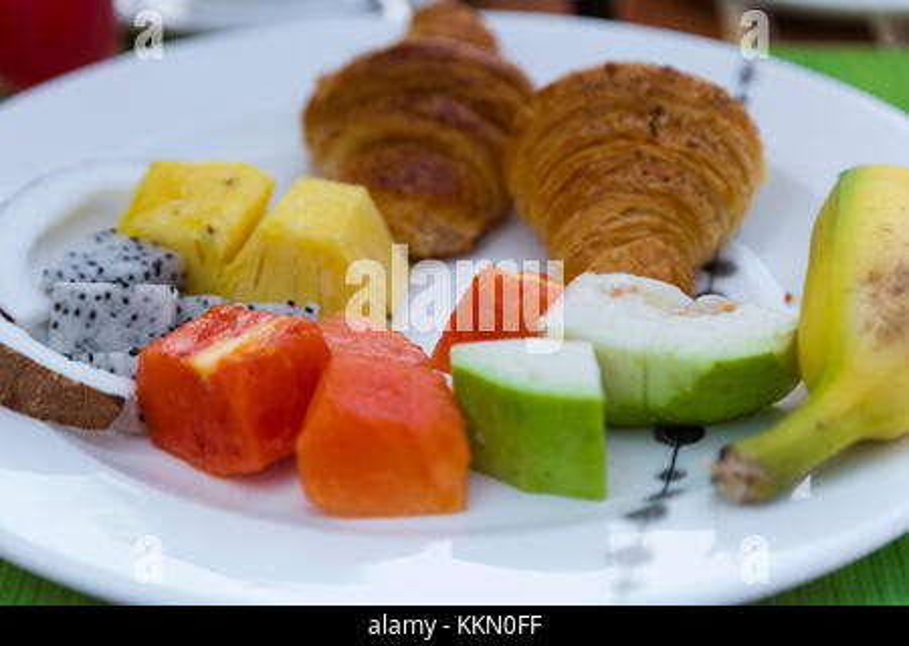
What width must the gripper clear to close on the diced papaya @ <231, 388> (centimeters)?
3.4 cm
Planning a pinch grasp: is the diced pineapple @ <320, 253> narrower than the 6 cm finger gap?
Yes
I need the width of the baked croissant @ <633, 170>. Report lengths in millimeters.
67 mm
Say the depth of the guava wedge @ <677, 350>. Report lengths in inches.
14.2 in
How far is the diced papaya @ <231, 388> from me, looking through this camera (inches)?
13.9 in
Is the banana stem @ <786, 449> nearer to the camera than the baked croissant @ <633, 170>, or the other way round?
The banana stem
